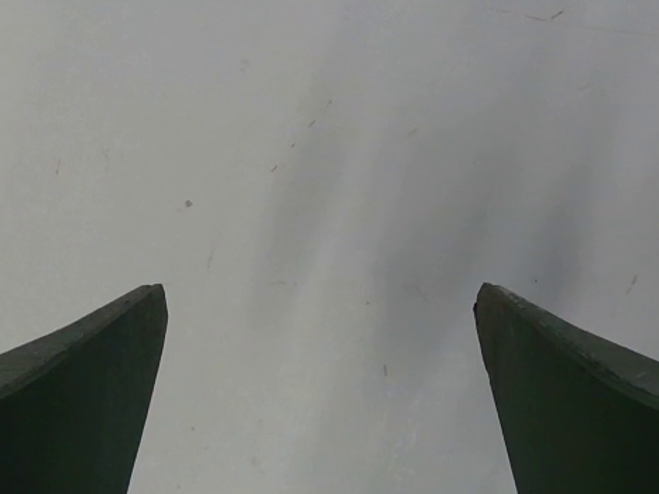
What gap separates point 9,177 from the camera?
36.5 cm

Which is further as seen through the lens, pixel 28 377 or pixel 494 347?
pixel 494 347

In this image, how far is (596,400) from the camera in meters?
0.09

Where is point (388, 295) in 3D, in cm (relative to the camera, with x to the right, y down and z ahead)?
(2.9, 2.3, 26.8)

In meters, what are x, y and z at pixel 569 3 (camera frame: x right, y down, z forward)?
(0.109, -0.111, 0.247)

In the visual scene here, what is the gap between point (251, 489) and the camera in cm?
28.8

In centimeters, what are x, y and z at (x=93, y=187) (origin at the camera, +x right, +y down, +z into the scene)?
(-14.6, -3.7, 33.8)

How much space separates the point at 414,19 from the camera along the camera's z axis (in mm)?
272

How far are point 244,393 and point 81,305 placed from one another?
123mm

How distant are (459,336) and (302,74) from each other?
15.7 centimetres

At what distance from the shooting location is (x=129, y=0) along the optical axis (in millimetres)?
338

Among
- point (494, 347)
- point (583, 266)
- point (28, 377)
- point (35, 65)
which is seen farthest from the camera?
point (35, 65)

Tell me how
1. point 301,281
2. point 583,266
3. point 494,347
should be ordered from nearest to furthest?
1. point 494,347
2. point 583,266
3. point 301,281

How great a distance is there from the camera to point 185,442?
0.999 ft

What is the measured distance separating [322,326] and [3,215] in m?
0.24

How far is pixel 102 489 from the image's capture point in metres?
0.11

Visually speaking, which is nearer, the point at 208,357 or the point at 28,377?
the point at 28,377

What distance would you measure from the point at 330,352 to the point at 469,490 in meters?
0.09

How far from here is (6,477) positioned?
7.6 cm

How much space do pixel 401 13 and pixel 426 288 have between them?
13.8cm

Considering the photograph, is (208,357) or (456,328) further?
(208,357)

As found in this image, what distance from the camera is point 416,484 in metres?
0.26

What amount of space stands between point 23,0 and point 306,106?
23.7 centimetres
